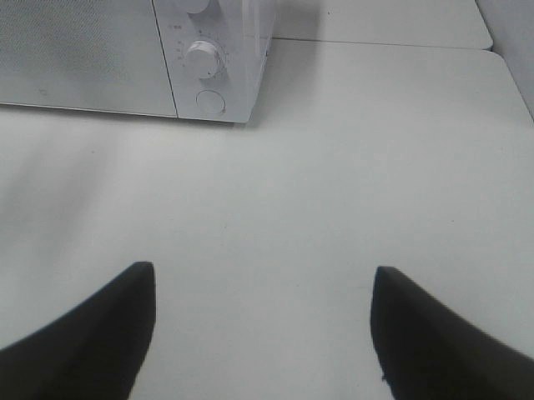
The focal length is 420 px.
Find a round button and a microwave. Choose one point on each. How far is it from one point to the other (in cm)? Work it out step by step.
Round button: at (210, 102), depth ≈ 48.8 cm
Microwave: at (175, 58), depth ≈ 45.2 cm
Offset across the image ≈ 5.1 cm
Depth offset = 48.8 − 45.2 = 3.6 cm
Distance = √(offset across the image² + depth offset²) = √(5.1² + 3.6²) = 6.2 cm
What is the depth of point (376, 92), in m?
0.572
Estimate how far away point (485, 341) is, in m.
0.082
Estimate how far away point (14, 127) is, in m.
0.537
